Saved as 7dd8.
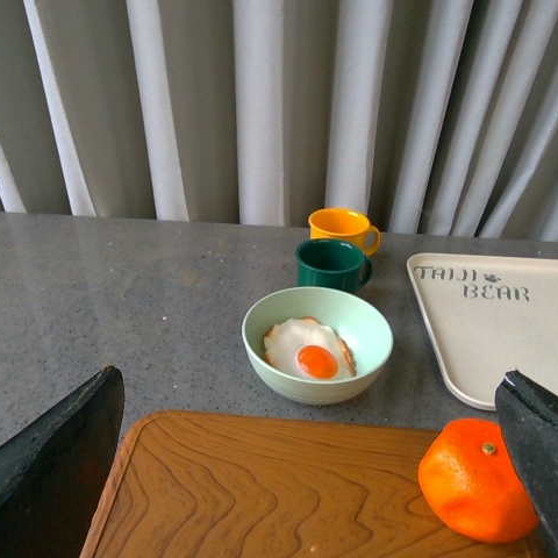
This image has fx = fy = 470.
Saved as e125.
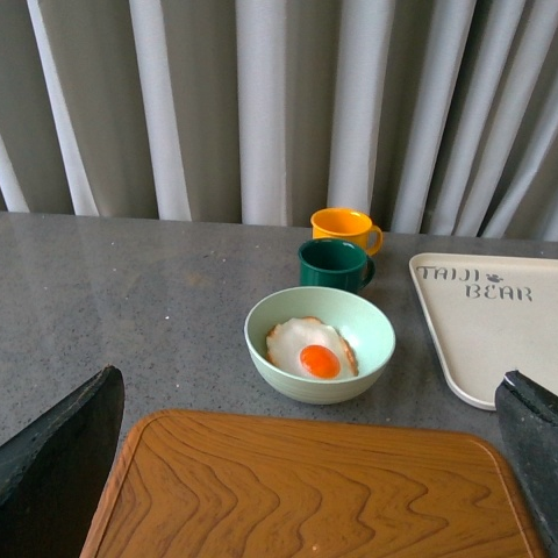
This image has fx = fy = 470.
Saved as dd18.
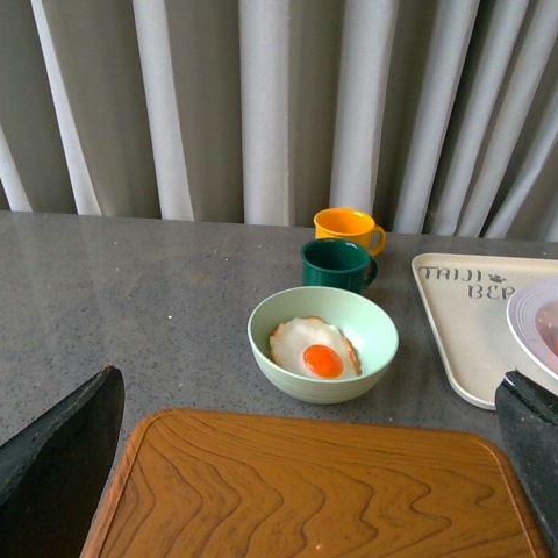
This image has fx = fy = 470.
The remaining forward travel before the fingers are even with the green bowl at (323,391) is 0.192 meters.
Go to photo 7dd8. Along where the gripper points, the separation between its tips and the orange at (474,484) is 0.098 meters.
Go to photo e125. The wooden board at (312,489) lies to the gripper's right.
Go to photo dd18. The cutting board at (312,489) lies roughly 0.249 meters from the fingertips.
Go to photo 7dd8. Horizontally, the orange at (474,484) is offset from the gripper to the right.
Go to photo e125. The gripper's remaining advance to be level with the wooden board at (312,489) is 0.127 meters.
